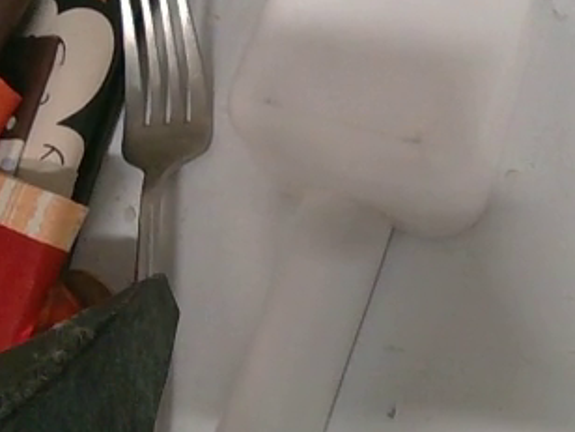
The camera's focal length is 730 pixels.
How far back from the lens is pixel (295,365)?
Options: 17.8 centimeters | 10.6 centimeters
17.8 centimeters

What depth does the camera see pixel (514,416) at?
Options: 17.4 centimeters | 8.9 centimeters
17.4 centimeters

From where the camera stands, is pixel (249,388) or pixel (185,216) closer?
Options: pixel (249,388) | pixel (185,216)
pixel (249,388)

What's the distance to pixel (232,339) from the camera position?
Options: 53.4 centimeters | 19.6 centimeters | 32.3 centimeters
19.6 centimeters

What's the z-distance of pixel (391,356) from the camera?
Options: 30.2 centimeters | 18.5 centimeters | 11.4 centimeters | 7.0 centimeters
18.5 centimeters

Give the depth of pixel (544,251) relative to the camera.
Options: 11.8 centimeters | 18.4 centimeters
18.4 centimeters

